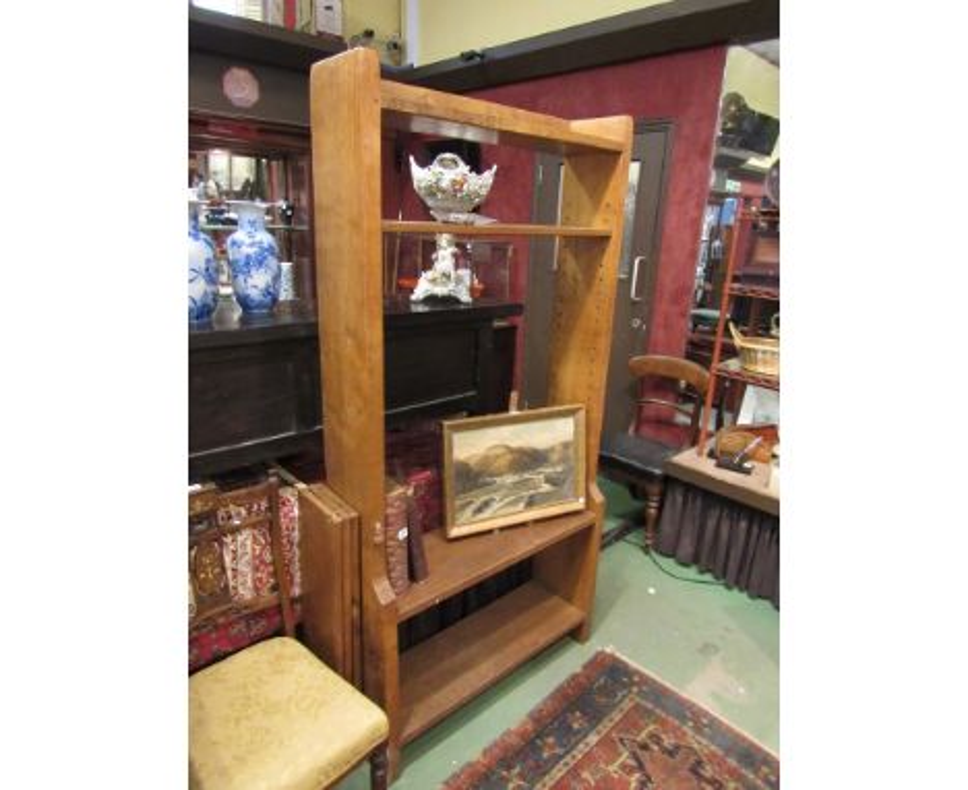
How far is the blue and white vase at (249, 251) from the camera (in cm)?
139.7
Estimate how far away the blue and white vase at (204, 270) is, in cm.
126.1
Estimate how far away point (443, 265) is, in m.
1.834
